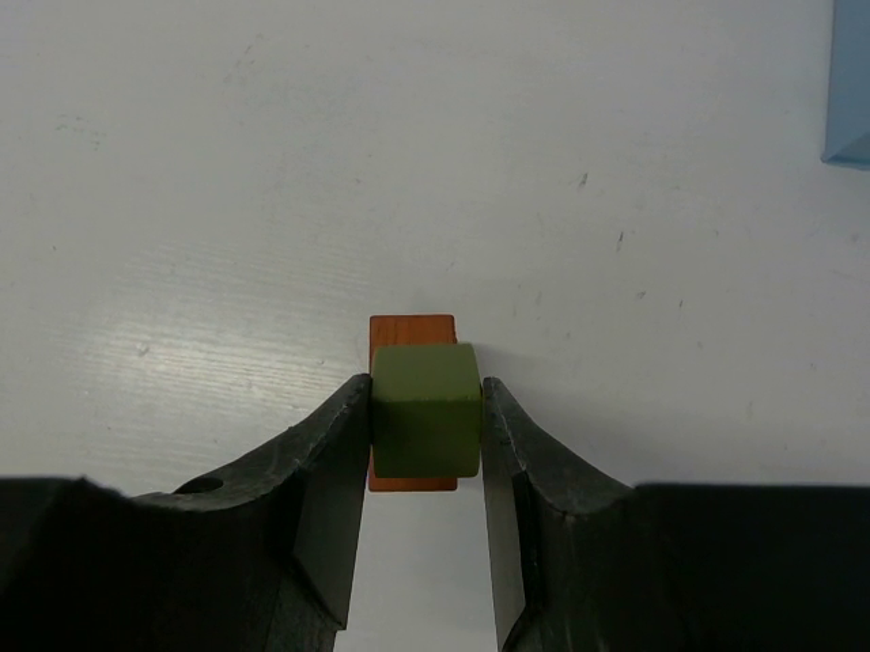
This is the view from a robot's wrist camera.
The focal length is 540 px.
I want to know the distance between the gripper fingertips and the green block located at 427,404.
0.012 m.

pointing line of jaws within 0.01 m of the orange block located at 388,329
Nope.

How far should the end effector advance along its axis to be level with the orange block located at 388,329?
0.036 m.

